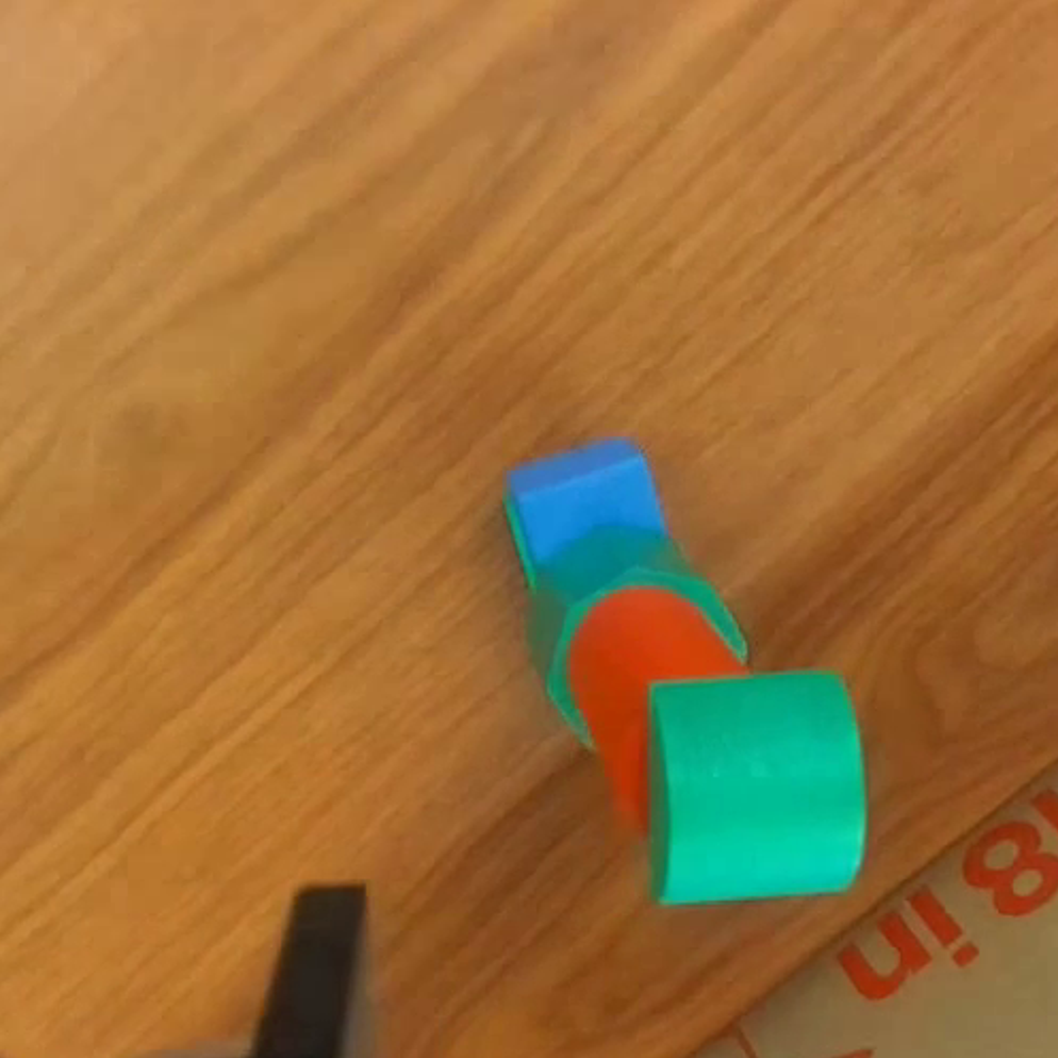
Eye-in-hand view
Assuming x increases rightward, does the green block near (758, 763) have a smaller x-coordinate than the image's centre pixel? no
Does the left half of the photo contain less or more of the green block near (758, 763) than the right half? less
